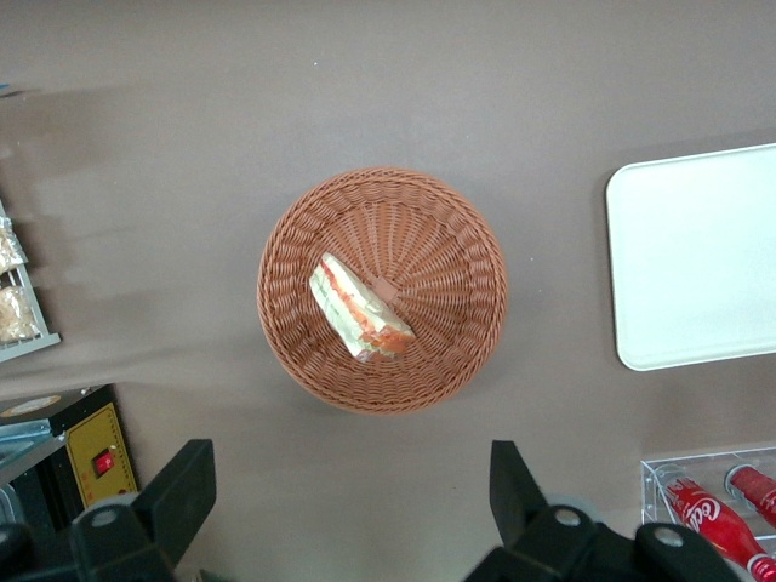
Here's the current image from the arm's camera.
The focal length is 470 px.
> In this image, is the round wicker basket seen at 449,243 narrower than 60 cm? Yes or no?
yes
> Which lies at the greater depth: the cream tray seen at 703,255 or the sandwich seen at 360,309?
the cream tray
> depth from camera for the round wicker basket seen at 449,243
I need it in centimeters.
approx. 58.2 cm
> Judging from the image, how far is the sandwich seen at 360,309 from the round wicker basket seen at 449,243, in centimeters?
approx. 15.4 cm
